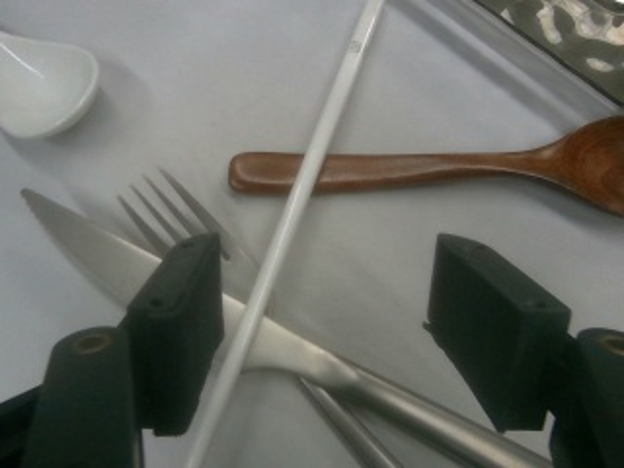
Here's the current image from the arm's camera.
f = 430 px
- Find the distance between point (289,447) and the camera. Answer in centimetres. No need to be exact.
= 14
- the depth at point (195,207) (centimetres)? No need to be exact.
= 16
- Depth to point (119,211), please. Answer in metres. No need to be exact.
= 0.16
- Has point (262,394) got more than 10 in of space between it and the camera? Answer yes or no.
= No.
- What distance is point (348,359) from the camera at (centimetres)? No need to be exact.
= 14
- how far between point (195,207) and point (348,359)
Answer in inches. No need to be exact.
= 3
